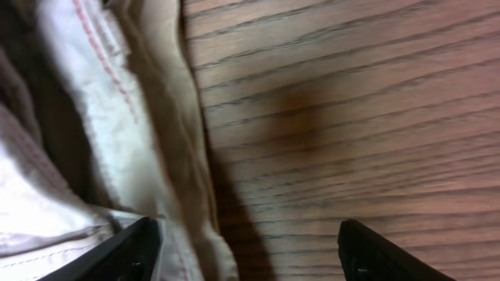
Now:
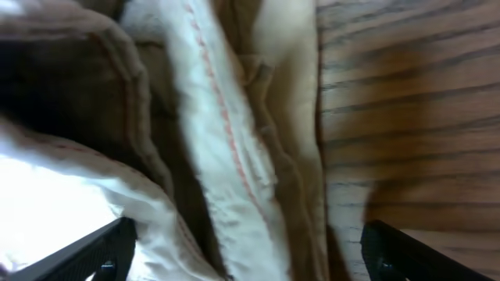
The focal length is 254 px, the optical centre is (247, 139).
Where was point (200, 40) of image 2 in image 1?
out of view
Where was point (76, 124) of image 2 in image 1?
out of view
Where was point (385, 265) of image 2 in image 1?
on the gripper
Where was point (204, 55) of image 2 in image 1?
out of view
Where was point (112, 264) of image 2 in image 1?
on the gripper
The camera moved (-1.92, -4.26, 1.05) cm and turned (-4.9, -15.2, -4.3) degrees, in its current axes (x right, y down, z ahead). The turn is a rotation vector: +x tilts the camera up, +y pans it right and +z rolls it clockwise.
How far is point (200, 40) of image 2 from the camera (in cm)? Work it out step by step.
Same point in image 1: out of view, so can't triangulate
Depth by eye ≈ 8.3 cm
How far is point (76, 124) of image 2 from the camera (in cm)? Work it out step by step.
Same point in image 1: out of view, so can't triangulate
Depth by eye ≈ 9.5 cm
